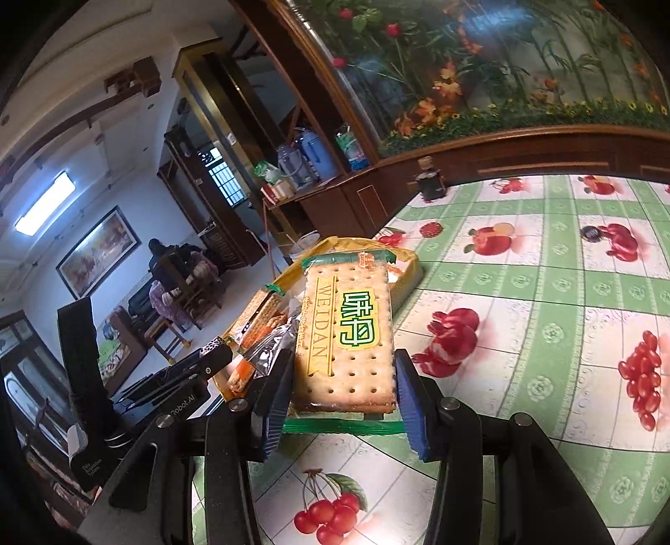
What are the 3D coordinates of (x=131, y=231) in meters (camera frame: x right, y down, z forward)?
(-3.893, -1.059, 3.498)

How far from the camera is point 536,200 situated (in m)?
0.336

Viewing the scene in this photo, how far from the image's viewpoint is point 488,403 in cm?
16.9

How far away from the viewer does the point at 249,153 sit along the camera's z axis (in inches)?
71.37

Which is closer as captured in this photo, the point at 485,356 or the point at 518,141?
the point at 485,356

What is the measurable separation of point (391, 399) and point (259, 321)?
276mm

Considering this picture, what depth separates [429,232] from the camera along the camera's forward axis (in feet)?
1.355

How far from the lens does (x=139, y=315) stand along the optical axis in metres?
3.443

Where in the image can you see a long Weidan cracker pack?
(346,332)

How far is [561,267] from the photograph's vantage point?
0.218 m

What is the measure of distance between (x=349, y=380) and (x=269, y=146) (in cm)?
230.6

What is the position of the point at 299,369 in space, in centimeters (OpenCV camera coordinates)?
(-1.9, 3.7, 11.2)

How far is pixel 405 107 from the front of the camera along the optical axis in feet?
3.418

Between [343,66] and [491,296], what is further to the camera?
[343,66]

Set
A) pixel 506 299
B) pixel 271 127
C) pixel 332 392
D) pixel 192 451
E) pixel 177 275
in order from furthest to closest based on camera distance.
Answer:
pixel 177 275
pixel 271 127
pixel 506 299
pixel 332 392
pixel 192 451

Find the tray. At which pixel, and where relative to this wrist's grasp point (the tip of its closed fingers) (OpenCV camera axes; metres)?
[408,271], offset (0.081, -0.057, 0.182)

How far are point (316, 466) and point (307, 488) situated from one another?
2.4 cm

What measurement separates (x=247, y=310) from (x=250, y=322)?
3.3 centimetres

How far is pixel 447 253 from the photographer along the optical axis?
354 millimetres
